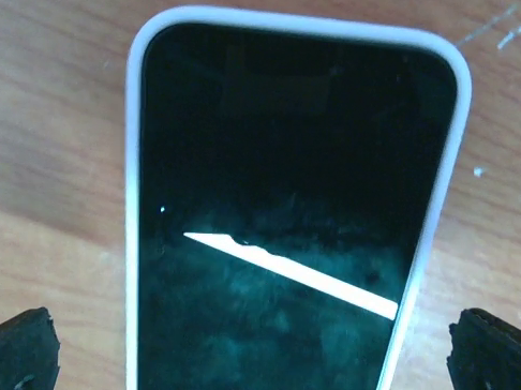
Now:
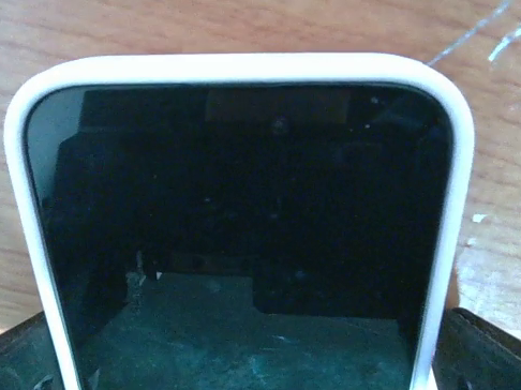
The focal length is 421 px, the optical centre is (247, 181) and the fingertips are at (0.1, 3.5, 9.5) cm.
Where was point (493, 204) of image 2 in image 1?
[491, 162]
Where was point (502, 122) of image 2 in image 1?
[503, 97]
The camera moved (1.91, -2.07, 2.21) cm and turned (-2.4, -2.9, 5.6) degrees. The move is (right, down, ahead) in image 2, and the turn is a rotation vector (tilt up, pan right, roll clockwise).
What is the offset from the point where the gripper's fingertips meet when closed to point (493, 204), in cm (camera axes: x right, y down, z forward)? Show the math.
In image 1: (491, 162)
Lens distortion: small
Corrected for the turn = (491, 162) rotated by (2.4, 2.9, -5.6) degrees = (517, 118)
Shift in y = 118 - 204 = -86 px
Pixels from centre = 118 - 181 = -63 px
Depth = (focal length * move down - pixels from centre * move ahead) / shift = (421 * (-2.07) - (-63) * 2.21) / (-86) = (-871.47 - (-139.23)) / (-86) = -732.24 / (-86) = 8.5 cm
Right of the camera = (x - centre x) * depth / focal length = (493 - 247) * 8.5 / 421 = 5.0 cm
Down from the camera = (y - centre y) * depth / focal length = (204 - 181) * 8.5 / 421 = 0.5 cm
Offset = (right, down, depth) - fingertips = (5.0, 0.5, 8.5) - (0.1, 3.5, 9.5) = (4.9, -3.0, -1.0) cm
If I closed now, would that point be between the fingertips? no
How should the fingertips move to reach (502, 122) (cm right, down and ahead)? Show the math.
In image 1: (503, 97)
Lens distortion: small
Corrected for the turn = (503, 97) rotated by (2.4, 2.9, -5.6) degrees = (525, 49)
Shift in y = 49 - 122 = -73 px
Pixels from centre = 49 - 181 = -132 px
Depth = (focal length * move down - pixels from centre * move ahead) / shift = (421 * (-2.07) - (-132) * 2.21) / (-73) = (-871.47 - (-291.72)) / (-73) = -579.75 / (-73) = 7.9 cm
Right of the camera = (x - centre x) * depth / focal length = (502 - 247) * 7.9 / 421 = 4.8 cm
Down from the camera = (y - centre y) * depth / focal length = (122 - 181) * 7.9 / 421 = -1.1 cm
Offset = (right, down, depth) - fingertips = (4.8, -1.1, 7.9) - (0.1, 3.5, 9.5) = (4.7, -4.6, -1.6) cm
If I closed now, would that point be between the fingertips? no
